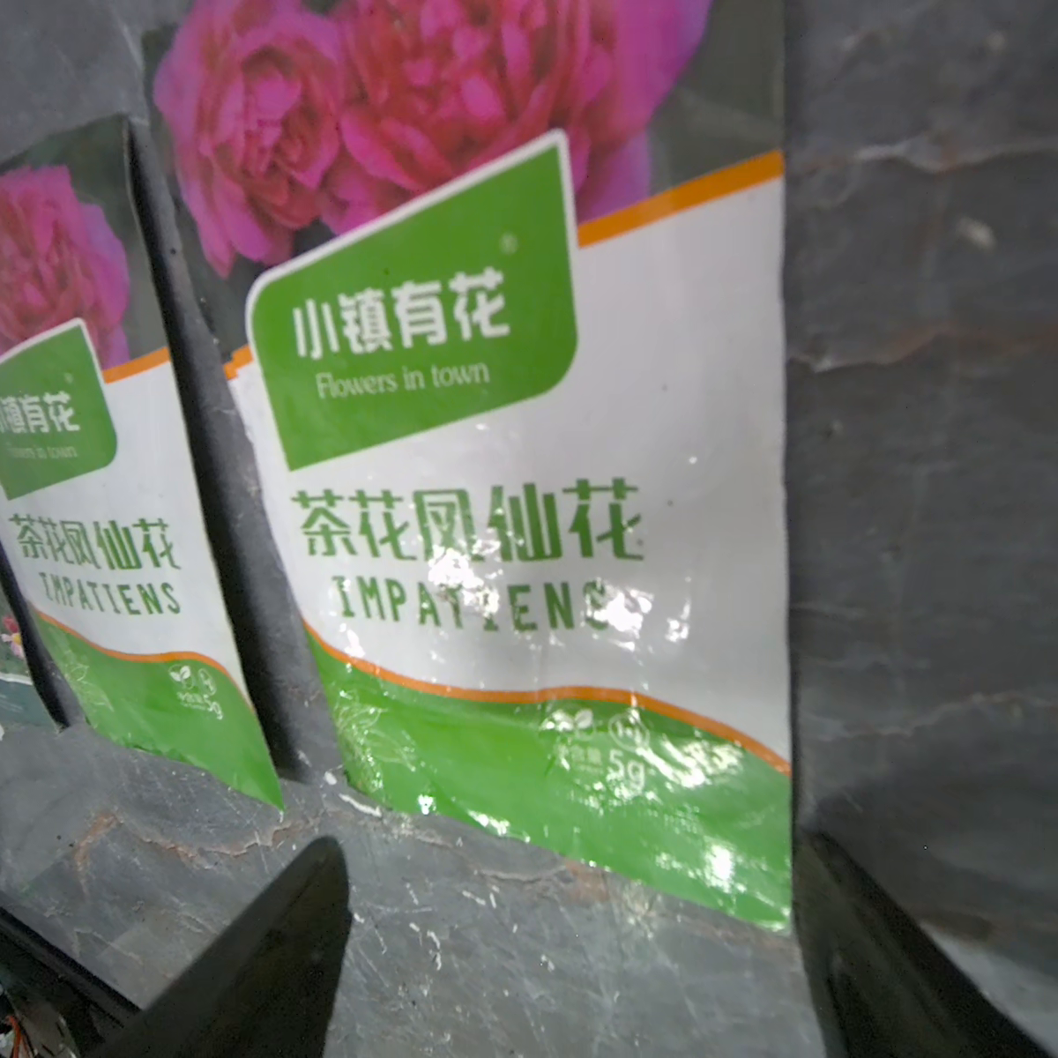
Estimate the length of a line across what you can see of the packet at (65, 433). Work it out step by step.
Physical size ≈ 15.0 cm
Edge pixels: (3, 163), (138, 748)
Apparent size = √((138 − 3)² + (748 − 163)²) = 600 px
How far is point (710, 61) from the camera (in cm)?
7.1
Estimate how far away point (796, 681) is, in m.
0.09
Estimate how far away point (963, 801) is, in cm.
8.5
